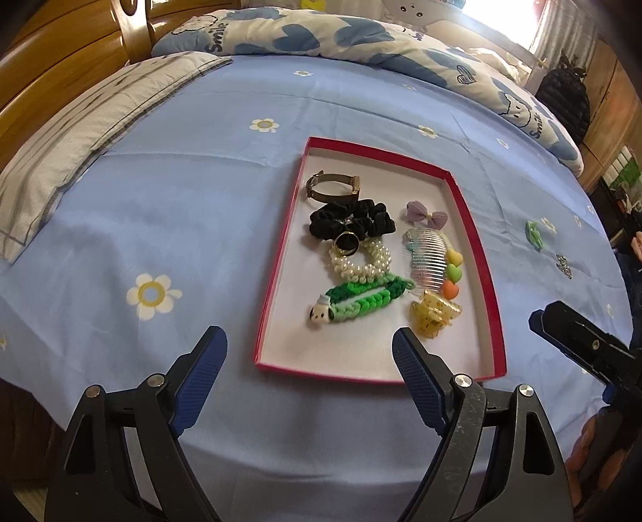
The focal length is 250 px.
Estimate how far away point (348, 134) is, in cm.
35.6
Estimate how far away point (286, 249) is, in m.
0.228
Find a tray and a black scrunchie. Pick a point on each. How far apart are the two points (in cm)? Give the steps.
Tray: pixel (351, 350), depth ~ 18.4 cm
Black scrunchie: pixel (371, 220), depth ~ 23.9 cm
Gap across the image ~ 11.5 cm
Depth gap = 23.9 - 18.4 = 5.5 cm
Distance = sqrt(gap across the image**2 + depth gap**2) = sqrt(11.5**2 + 5.5**2) = 12.7 cm
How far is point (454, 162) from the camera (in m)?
0.366
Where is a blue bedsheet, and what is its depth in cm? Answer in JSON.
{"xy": [185, 200], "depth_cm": 24.8}
